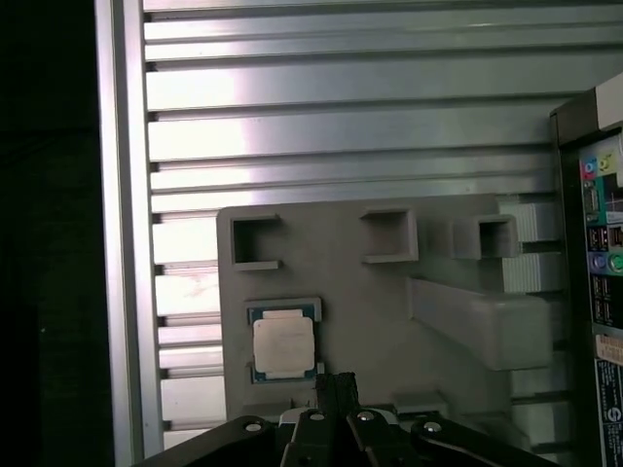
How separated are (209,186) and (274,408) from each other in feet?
0.570

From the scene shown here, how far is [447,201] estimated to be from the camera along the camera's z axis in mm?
298

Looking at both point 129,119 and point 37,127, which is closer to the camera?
point 129,119

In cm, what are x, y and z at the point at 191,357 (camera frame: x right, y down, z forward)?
(-9.1, 9.1, 29.5)

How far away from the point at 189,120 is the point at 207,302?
0.142 metres

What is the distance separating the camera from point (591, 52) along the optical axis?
0.309 metres

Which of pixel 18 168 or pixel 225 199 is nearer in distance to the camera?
pixel 225 199

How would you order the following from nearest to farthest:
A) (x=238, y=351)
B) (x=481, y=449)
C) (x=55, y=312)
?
(x=481, y=449) < (x=238, y=351) < (x=55, y=312)

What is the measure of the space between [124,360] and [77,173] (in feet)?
3.391

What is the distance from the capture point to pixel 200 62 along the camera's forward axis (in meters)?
0.302

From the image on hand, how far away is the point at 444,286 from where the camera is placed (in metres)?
0.222

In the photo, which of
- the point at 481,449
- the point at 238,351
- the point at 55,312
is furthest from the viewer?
the point at 55,312

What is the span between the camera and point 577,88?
308 millimetres

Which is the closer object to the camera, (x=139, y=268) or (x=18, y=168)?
(x=139, y=268)

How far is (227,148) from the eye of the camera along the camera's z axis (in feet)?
0.984

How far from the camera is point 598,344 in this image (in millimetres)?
282

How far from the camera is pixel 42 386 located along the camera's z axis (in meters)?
1.107

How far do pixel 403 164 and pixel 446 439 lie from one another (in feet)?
0.768

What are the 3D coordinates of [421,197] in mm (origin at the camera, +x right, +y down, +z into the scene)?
(86, -32, 298)

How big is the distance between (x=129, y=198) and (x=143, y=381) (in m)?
0.141

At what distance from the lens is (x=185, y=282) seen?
0.297 metres

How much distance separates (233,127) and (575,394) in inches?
13.17

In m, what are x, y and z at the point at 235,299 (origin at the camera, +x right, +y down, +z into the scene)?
(-0.057, 0.046, 0.291)
